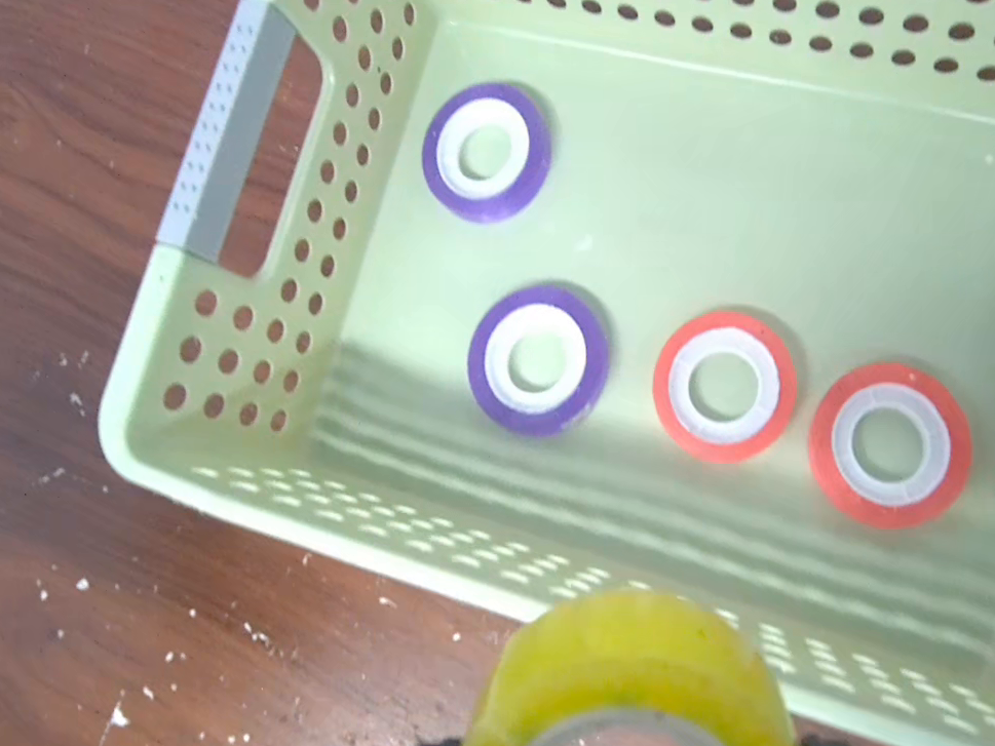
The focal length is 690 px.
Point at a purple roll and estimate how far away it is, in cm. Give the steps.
Location: (540, 310)
Endpoints: (486, 413), (591, 308)
Apparent size = √((591 − 486)² + (413 − 308)²) = 148 px
Actual size ≈ 5.7 cm
Distance from the camera = focal length × actual size / apparent size = 690 × 5.7 / 148 = 26.6 cm
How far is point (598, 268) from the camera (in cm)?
28.4
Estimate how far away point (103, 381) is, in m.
0.310
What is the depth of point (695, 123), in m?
0.289
